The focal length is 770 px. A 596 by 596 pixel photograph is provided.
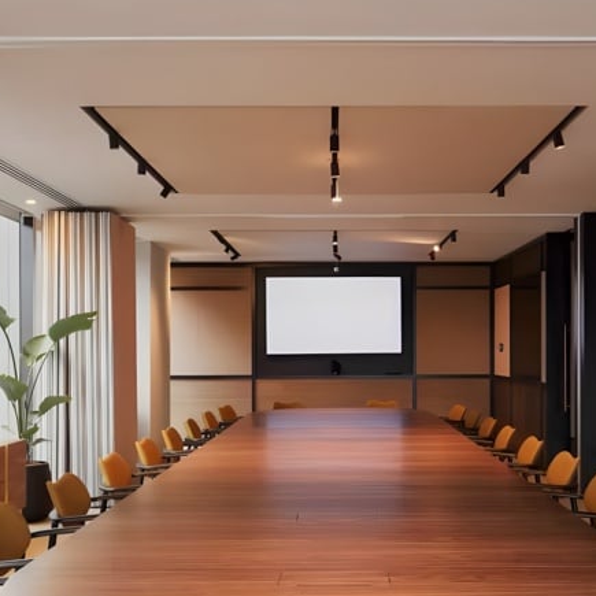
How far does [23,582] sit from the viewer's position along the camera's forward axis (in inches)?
85.9

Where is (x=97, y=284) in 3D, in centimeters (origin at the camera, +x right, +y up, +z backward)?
(-193, 13, -761)

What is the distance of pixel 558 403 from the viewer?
8989mm

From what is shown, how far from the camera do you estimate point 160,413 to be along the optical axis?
10.1 metres

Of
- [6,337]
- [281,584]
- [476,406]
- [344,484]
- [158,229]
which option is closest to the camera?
[281,584]

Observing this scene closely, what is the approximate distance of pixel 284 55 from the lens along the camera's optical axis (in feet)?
11.7

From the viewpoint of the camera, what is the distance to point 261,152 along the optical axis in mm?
5453

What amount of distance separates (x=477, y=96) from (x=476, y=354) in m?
8.80

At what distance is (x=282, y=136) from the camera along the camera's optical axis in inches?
199

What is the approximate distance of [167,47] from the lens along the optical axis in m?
3.47

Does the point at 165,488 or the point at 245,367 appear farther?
the point at 245,367

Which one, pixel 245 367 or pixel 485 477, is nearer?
pixel 485 477

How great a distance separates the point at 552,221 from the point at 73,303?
5006mm

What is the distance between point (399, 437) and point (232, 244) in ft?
18.4

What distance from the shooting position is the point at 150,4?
3.02m

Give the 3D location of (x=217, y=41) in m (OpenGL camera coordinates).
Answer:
(-0.33, 1.06, -3.29)

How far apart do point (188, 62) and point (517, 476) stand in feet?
8.43

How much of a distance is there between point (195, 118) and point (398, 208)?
322 centimetres

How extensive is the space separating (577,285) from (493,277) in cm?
450

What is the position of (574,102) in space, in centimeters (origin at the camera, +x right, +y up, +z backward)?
(148, 104, -410)

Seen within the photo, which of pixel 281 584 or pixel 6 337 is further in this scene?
pixel 6 337

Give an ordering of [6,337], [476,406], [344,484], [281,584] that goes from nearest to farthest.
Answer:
[281,584] < [344,484] < [6,337] < [476,406]

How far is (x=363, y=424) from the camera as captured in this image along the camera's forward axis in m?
6.32
